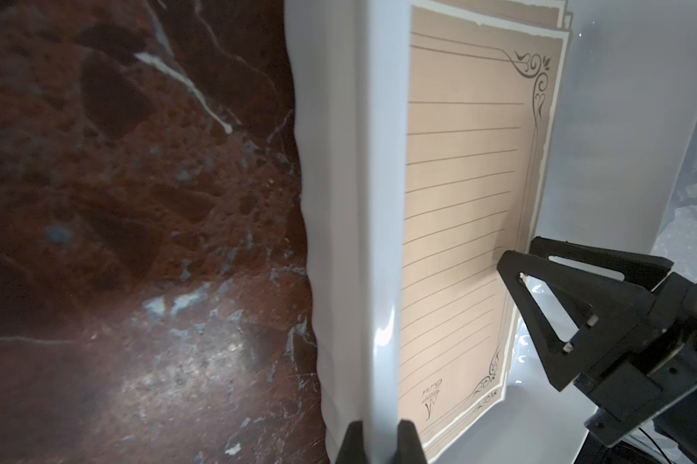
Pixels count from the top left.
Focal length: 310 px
### Aligning with the paper at pixel (486, 62). Lateral correction? Vertical correction?
right 5.1 centimeters, then up 10.2 centimeters

### What's the approach distance from the fingertips to the paper at pixel (486, 62)?
about 11.3 centimeters

